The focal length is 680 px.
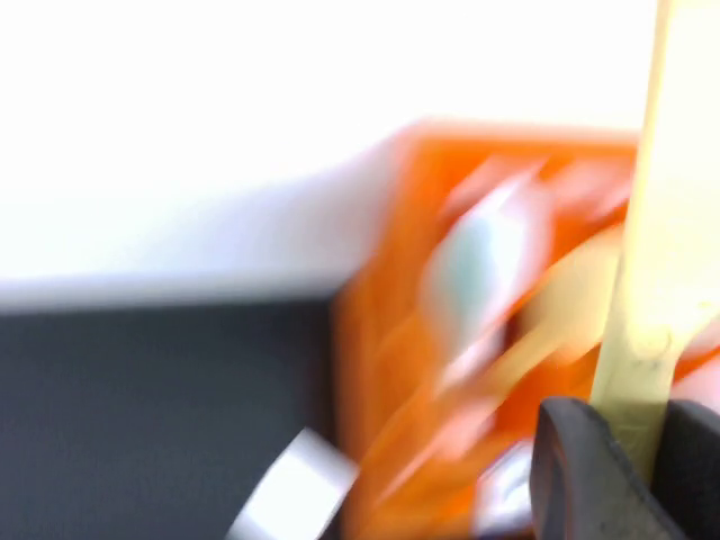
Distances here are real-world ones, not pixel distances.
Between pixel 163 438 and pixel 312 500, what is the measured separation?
0.285ft

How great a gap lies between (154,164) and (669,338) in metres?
0.275

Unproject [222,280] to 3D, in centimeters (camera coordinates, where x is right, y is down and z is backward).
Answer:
(-8.1, 0.1, -40.9)

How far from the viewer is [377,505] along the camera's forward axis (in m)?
0.342

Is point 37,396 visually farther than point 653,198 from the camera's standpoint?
Yes

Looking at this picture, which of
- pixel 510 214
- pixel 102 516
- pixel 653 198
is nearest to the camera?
pixel 653 198

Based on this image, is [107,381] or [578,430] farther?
[107,381]

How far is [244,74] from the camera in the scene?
0.289m

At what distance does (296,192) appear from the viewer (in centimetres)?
35.8

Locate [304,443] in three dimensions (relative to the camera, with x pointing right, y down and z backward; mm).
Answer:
(-28, 89, -365)

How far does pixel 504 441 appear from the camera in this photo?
0.301 meters

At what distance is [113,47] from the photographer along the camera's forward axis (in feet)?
0.887

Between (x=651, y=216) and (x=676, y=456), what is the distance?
1.45 inches

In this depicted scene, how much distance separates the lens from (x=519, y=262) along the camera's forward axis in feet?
0.892

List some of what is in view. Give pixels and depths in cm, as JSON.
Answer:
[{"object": "holder", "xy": [451, 338], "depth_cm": 26.4}, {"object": "knife", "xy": [664, 225], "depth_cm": 9.8}]

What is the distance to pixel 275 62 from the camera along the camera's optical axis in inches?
11.24

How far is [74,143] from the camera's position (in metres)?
0.311

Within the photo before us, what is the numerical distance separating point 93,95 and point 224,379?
6.47 inches
